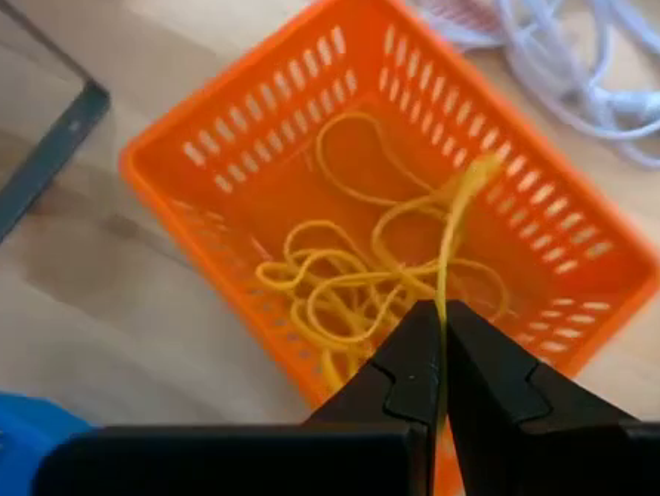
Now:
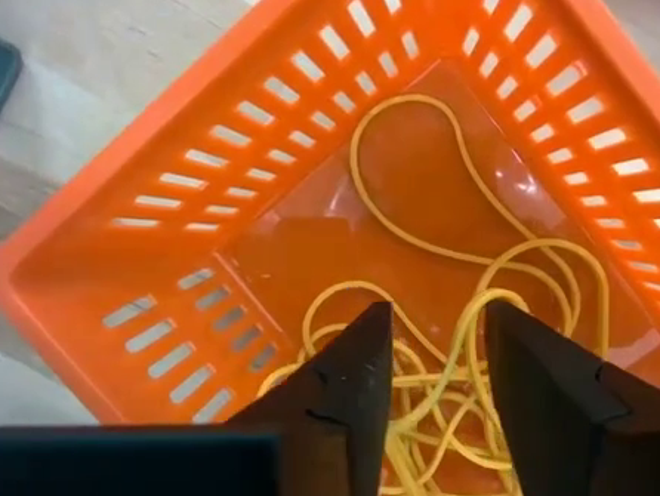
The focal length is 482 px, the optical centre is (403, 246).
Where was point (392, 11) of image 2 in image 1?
[341, 54]
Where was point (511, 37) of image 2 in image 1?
[400, 63]
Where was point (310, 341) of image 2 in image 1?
[289, 256]
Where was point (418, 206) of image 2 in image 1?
[359, 177]
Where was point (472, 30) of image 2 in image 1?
[383, 69]
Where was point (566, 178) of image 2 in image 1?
[445, 150]
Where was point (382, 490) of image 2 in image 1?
[339, 340]
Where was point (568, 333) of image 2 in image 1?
[460, 249]
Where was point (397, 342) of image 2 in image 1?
[348, 260]
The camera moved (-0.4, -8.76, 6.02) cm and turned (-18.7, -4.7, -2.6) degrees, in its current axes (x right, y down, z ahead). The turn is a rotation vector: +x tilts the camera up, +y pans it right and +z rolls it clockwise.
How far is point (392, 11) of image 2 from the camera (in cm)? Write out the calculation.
In image 1: (341, 54)
Lens distortion: small
Corrected for the turn = (341, 54) rotated by (18.7, 4.7, 2.6) degrees = (387, -164)
Disparity in y = -164 - 11 = -175 px
Pixels from centre = -164 - 246 = -410 px
Depth = (focal length * move down - pixels from centre * move ahead) / disparity = (482 * (-8.76) - (-410) * 6.02) / (-175) = (-4222.32 - (-2468.2)) / (-175) = -1754.12 / (-175) = 10.0 cm
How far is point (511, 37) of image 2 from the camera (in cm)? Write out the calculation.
In image 1: (400, 63)
Lens distortion: small
Corrected for the turn = (400, 63) rotated by (18.7, 4.7, 2.6) degrees = (458, -151)
Disparity in y = -151 - 37 = -188 px
Pixels from centre = -151 - 246 = -397 px
Depth = (focal length * move down - pixels from centre * move ahead) / disparity = (482 * (-8.76) - (-397) * 6.02) / (-188) = (-4222.32 - (-2389.94)) / (-188) = -1832.38 / (-188) = 9.7 cm
